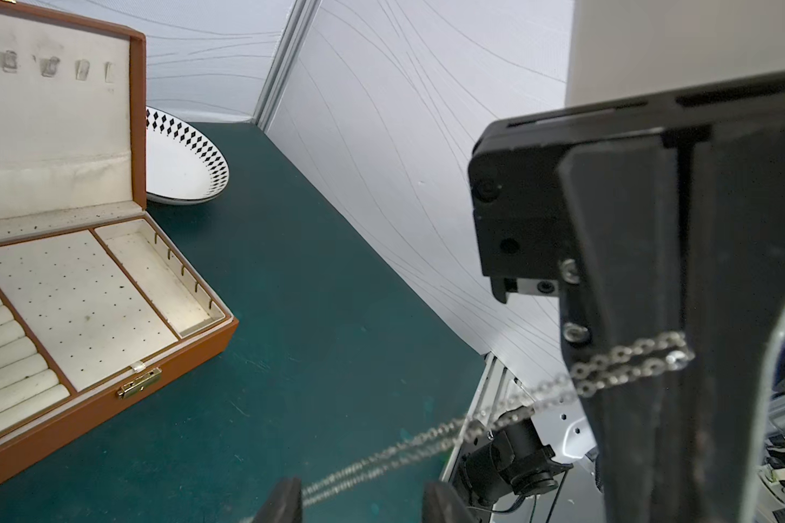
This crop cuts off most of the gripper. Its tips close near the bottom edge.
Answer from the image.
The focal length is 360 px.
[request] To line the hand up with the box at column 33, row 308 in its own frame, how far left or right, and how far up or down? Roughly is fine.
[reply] 0.27 m to the left, then 0.06 m down
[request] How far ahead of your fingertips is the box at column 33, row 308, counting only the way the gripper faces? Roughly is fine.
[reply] 0.20 m
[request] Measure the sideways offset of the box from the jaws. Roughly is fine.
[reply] 0.27 m to the left
